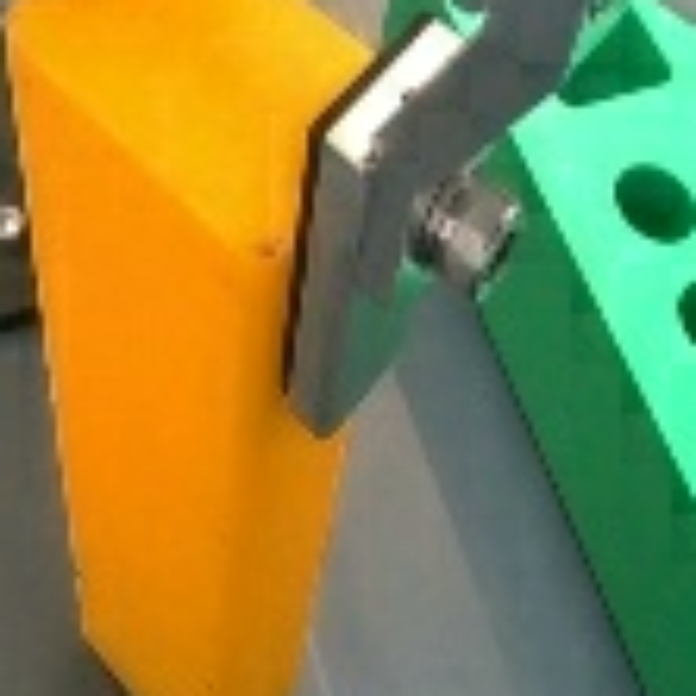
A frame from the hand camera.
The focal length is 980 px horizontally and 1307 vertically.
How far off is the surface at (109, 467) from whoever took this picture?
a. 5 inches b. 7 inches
b.
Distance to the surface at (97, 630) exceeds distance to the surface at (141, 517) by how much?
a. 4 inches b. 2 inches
b.
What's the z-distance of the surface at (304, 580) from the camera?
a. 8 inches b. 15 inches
a.
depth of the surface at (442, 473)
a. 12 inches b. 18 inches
a.
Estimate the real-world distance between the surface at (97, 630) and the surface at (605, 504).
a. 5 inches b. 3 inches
a.
